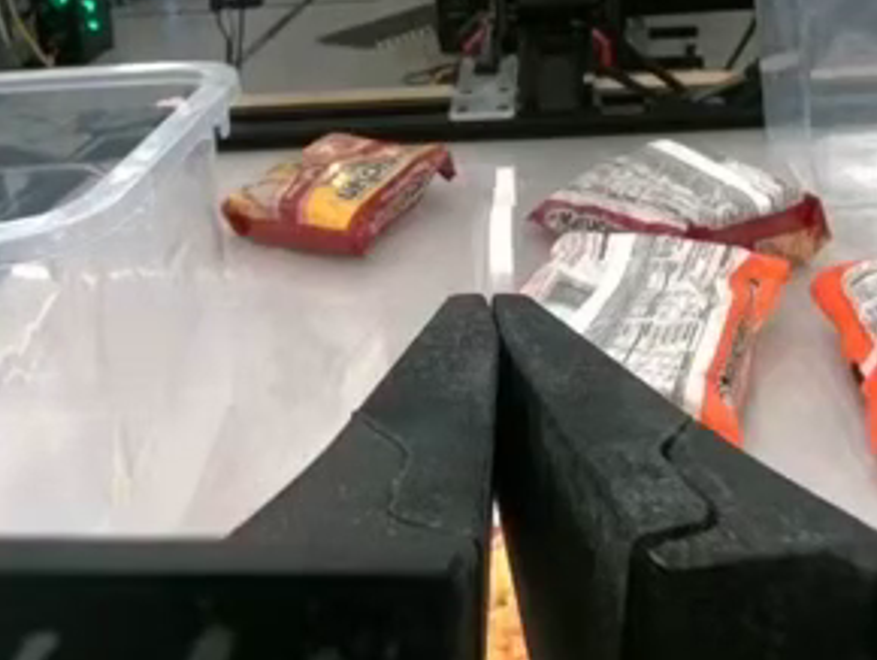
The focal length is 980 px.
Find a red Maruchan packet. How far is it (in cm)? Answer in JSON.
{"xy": [328, 201], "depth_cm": 57.3}
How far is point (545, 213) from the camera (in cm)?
58.0
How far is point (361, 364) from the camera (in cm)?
46.8
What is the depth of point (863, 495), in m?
0.35
